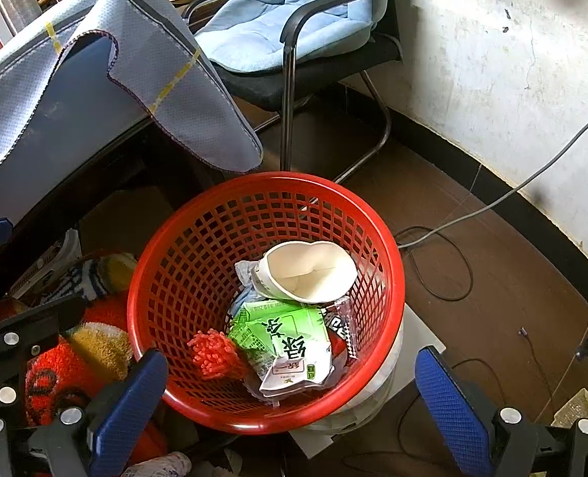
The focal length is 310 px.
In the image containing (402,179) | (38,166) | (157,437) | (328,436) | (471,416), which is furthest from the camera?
(402,179)

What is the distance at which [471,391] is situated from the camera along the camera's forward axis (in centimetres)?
7.3

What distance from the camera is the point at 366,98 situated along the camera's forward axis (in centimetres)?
106.7

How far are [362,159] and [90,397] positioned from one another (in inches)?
39.55

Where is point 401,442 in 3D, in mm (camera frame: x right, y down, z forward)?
(253, 471, 583)

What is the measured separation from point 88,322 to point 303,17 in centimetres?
57.6

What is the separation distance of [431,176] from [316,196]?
2.820 ft

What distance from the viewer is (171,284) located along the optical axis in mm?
268

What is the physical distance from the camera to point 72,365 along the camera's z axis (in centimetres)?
18.3

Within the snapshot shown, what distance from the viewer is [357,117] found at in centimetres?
117.4

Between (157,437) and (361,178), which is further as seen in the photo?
(361,178)

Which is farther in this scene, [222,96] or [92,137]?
[222,96]

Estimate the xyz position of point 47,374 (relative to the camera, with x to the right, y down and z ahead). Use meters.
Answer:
(-0.186, 0.097, 0.163)

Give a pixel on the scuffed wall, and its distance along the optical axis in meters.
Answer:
(519,45), 0.483 meters

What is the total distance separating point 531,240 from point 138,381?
3.517ft

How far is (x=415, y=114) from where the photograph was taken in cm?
93.1

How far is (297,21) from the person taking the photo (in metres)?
0.47

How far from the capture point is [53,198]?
0.20 m
